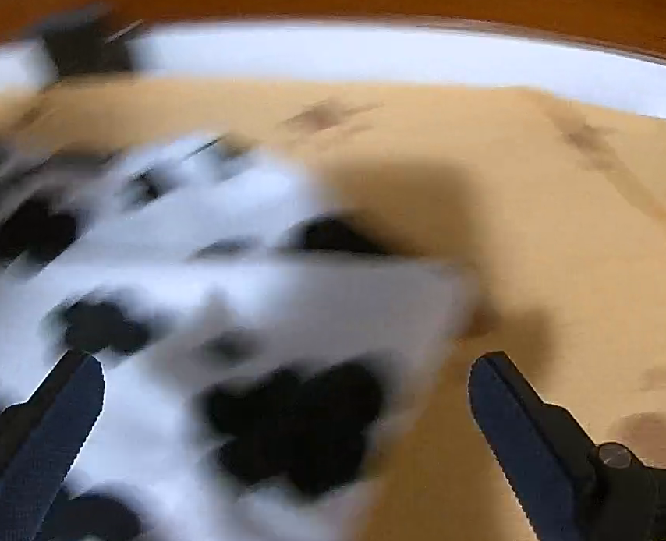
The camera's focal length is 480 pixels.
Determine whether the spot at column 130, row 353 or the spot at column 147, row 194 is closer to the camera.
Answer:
spot at column 130, row 353
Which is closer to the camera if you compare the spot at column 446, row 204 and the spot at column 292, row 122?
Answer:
spot at column 446, row 204
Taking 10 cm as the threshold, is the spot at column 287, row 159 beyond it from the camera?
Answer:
Yes
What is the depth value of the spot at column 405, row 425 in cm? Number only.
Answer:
19.0
